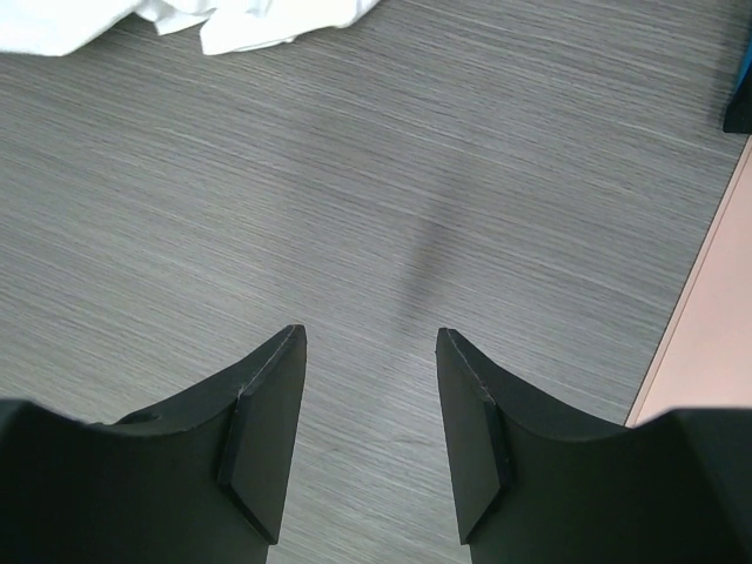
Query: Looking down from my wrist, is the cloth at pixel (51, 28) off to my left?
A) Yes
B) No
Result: A)
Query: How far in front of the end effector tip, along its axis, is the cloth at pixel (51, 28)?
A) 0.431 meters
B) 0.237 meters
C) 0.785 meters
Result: B)
